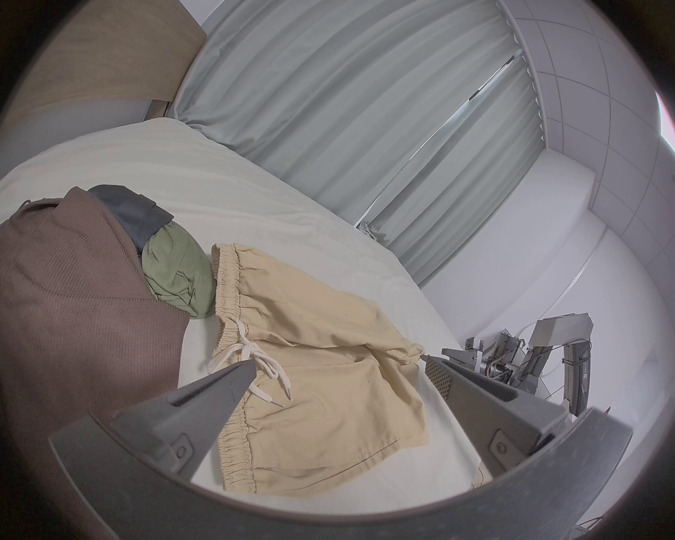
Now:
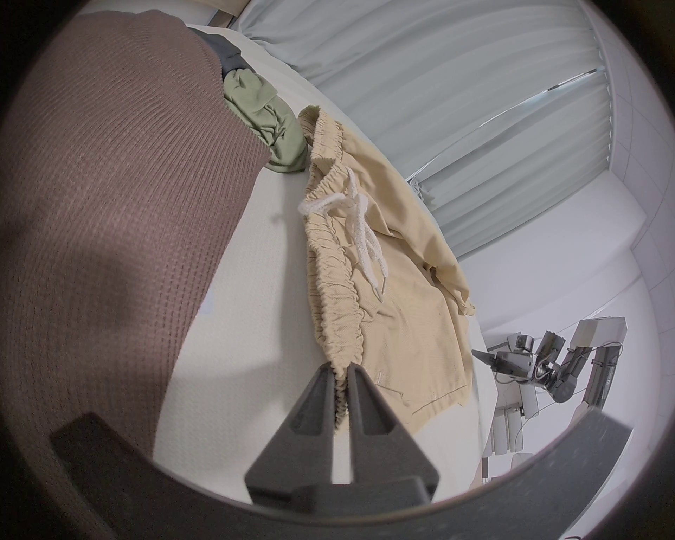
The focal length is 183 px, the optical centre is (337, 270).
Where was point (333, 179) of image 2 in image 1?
[227, 335]
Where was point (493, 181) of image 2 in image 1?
[437, 203]
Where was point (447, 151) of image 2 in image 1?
[385, 190]
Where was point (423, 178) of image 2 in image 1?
[370, 219]
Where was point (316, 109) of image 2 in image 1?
[219, 250]
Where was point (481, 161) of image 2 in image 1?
[419, 189]
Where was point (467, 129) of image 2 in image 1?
[399, 165]
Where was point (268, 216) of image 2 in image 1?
[195, 367]
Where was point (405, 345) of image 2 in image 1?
[322, 425]
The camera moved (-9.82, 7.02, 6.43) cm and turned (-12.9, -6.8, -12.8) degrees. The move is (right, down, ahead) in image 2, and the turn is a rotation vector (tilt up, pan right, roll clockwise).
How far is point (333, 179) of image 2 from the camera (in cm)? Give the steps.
In image 1: (227, 335)
Lens distortion: too large to triangulate
Depth by eye ≈ 12.2 cm
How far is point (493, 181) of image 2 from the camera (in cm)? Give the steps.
In image 1: (437, 203)
Lens distortion: too large to triangulate
Depth by eye ≈ 113.8 cm
